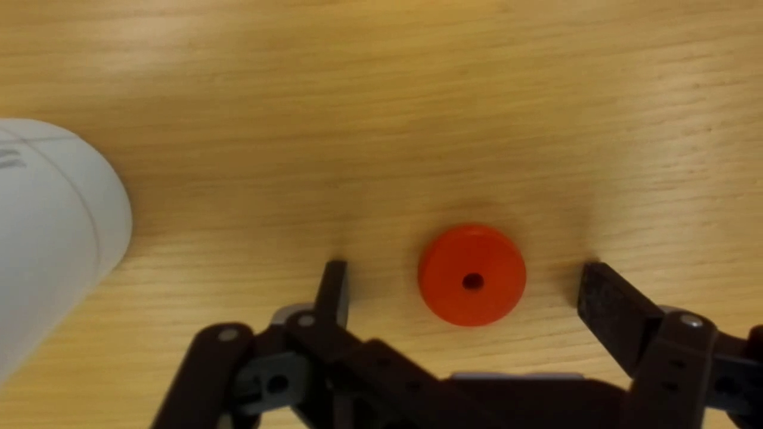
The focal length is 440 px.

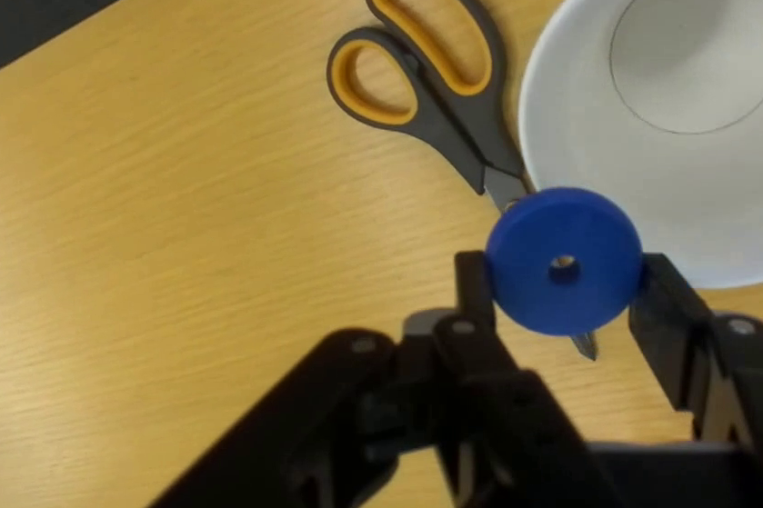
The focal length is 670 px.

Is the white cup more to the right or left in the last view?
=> right
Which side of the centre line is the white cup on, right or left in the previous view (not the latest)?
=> left
